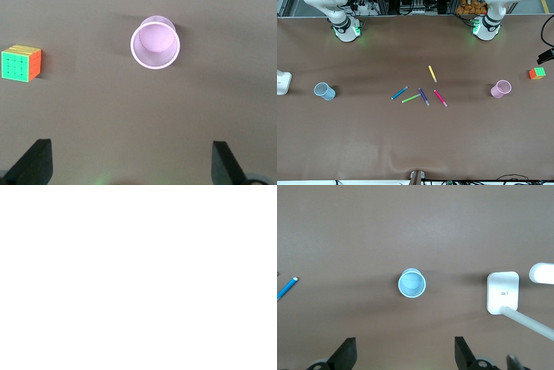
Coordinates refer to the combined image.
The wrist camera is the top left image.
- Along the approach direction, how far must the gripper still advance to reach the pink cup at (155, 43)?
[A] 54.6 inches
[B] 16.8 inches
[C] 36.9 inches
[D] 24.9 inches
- B
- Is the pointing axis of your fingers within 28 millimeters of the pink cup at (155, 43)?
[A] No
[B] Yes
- A
